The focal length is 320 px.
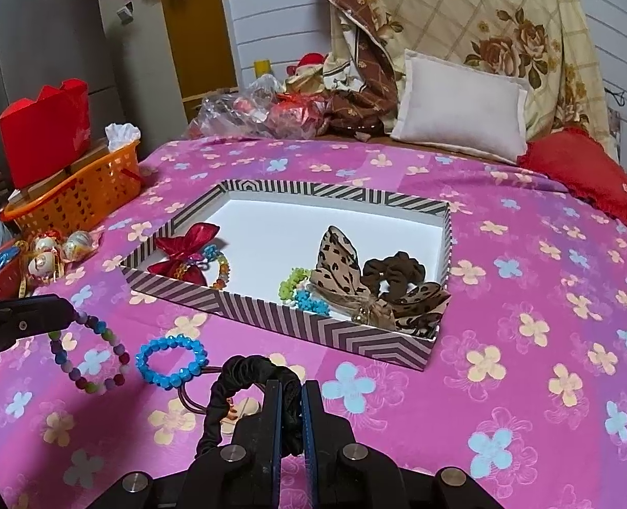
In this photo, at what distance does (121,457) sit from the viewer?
16.4 centimetres

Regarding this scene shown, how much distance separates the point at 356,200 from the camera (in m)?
0.41

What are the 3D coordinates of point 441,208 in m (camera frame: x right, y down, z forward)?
(0.158, -0.062, 0.369)

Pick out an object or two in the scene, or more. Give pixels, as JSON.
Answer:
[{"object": "fridge", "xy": [46, 44]}, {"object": "folded floral quilt", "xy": [477, 13]}]

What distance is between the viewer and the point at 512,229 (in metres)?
0.39

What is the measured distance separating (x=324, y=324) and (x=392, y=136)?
807 mm

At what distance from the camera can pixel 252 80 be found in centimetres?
119.7

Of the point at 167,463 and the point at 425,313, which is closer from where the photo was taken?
the point at 167,463

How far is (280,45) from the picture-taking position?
1.07 metres

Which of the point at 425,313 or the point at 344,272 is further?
the point at 344,272

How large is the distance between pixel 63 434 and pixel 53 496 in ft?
0.20

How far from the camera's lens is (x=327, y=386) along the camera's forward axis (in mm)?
215

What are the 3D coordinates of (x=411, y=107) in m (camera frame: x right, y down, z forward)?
(0.303, -0.460, 0.867)

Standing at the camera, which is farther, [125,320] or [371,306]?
[125,320]

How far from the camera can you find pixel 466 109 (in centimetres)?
78.4

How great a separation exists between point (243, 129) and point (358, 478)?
1008mm

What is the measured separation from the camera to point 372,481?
56 millimetres

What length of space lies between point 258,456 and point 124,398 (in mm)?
211
